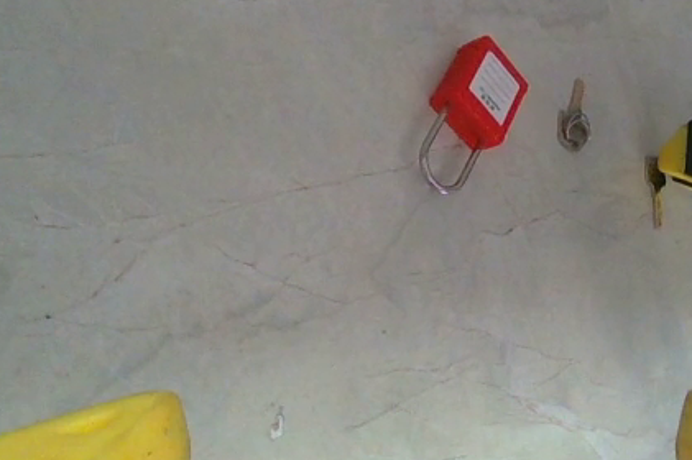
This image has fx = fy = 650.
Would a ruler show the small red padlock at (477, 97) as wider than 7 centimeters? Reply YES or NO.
NO
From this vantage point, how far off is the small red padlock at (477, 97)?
The camera is separated from the small red padlock at (477, 97) by 31.6 centimeters.
